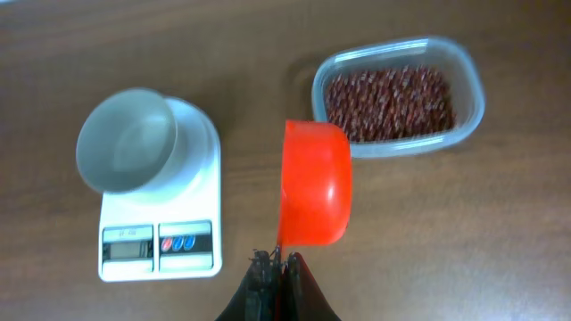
* **lens-to-spot at pixel 92,195 distance:** 15.6 in
* **greater camera distance (the spot at pixel 299,271, the spot at pixel 81,307):** The spot at pixel 81,307
* **closest to lens, the spot at pixel 177,151 or the spot at pixel 113,19:** The spot at pixel 177,151
* **sensor-to-spot at pixel 570,135 distance:** 12.8 in
